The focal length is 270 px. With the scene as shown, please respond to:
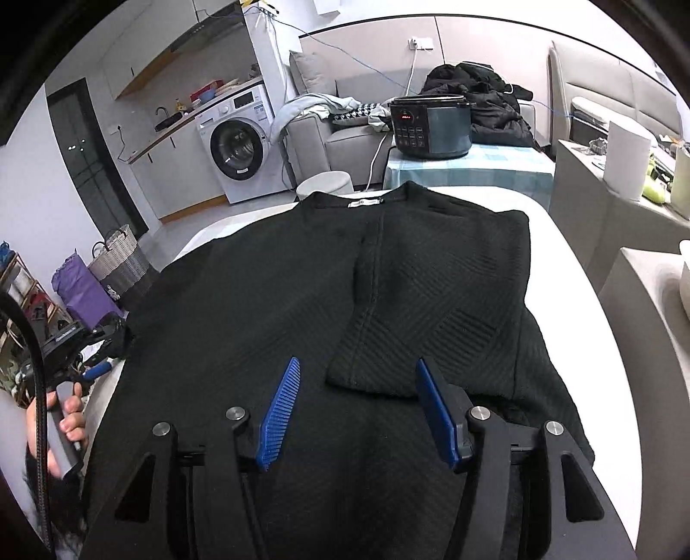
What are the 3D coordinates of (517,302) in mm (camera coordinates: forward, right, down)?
(204, 144, 4)

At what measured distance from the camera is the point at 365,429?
180mm

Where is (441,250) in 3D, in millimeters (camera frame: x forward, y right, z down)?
(270, 93, -51)

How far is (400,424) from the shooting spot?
0.178 meters

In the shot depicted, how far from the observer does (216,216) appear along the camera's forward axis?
2.087m

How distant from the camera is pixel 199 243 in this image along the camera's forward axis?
0.498 m

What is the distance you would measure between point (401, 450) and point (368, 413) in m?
0.039

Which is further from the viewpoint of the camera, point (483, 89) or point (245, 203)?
point (245, 203)

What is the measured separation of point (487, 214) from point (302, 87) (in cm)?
207.0

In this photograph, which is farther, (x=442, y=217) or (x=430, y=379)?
(x=442, y=217)

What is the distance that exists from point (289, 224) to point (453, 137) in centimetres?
72.8

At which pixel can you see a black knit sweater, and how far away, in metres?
(268,310), 0.282 metres

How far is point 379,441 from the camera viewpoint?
17.2 cm

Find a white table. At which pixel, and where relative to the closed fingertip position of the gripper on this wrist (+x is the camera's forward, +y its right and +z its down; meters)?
(569,275), offset (0.110, 0.253, -0.063)

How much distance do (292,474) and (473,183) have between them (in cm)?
90.6

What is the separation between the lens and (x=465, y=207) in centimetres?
32.1

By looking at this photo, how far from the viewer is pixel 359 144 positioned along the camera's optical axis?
4.811 ft

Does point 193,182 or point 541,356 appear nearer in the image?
point 541,356

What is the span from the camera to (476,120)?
0.911m

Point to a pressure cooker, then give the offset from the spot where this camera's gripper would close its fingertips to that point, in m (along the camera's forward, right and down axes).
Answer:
(431, 125), offset (0.596, 0.254, -0.615)

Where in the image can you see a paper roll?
[625,159]
